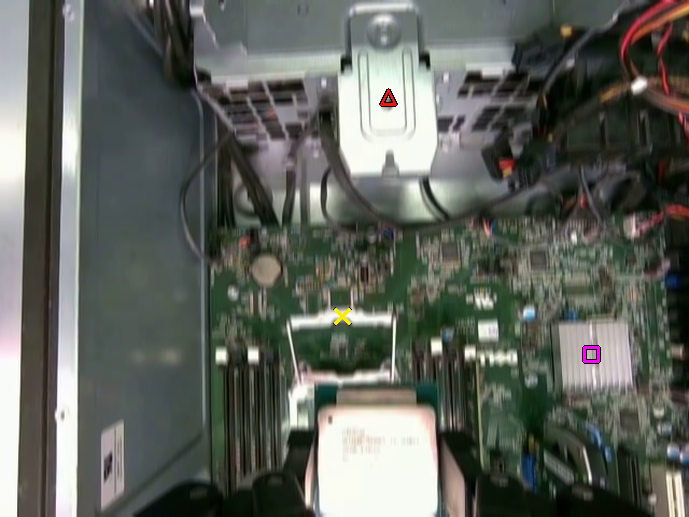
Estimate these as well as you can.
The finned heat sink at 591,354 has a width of 48 millimetres.
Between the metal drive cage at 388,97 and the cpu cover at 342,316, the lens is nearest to the metal drive cage.
